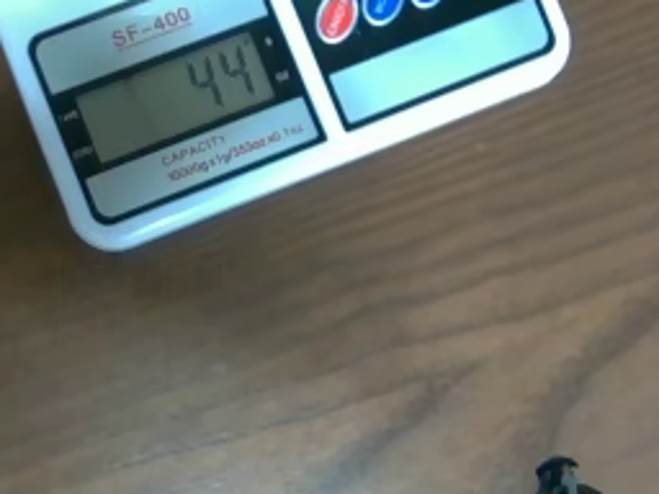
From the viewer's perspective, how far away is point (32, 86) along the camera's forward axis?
21.0cm

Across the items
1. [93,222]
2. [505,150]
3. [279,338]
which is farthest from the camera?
[505,150]

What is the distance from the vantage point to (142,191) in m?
0.217

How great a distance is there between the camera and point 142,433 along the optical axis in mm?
220

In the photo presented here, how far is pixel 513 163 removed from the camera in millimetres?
262

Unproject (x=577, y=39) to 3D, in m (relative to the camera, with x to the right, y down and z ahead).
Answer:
(0.073, -0.063, 0.274)

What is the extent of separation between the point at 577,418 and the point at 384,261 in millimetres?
69

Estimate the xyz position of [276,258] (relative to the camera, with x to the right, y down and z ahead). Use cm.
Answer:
(-1.6, 0.3, 23.9)

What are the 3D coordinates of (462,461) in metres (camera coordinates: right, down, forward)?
(0.035, 0.059, 0.243)

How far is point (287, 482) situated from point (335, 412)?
23 mm

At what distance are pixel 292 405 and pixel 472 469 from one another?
0.172 ft

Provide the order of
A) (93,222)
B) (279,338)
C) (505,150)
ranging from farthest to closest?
(505,150), (279,338), (93,222)

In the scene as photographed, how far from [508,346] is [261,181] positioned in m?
0.085

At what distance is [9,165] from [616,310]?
0.178m

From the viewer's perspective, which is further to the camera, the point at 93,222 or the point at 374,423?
the point at 374,423

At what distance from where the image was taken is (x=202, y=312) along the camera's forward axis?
0.755 ft

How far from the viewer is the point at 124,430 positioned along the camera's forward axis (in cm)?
21.9

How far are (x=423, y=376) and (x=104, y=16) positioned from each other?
0.435ft

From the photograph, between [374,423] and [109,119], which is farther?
[374,423]

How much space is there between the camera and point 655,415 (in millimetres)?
259

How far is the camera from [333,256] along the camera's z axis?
24.3 cm

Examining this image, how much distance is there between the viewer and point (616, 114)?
0.273 m

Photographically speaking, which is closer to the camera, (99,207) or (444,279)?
(99,207)
